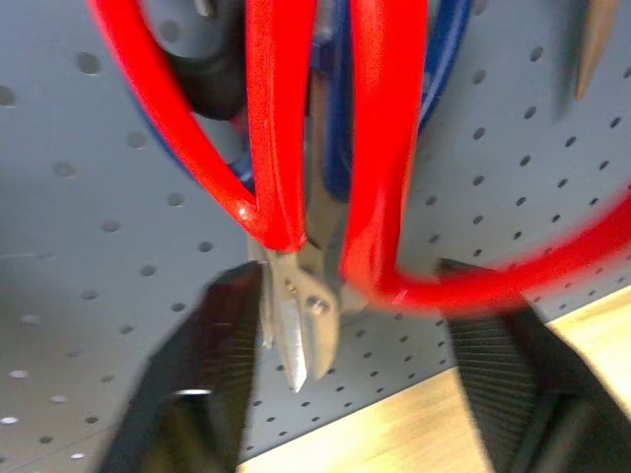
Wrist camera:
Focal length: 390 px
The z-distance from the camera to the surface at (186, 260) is 16.3 centimetres.
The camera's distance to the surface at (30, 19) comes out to 10.3 centimetres.
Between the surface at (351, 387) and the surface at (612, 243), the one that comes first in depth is the surface at (612, 243).
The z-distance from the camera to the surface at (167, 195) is 14.3 centimetres.
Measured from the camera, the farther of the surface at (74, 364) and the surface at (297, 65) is the surface at (74, 364).
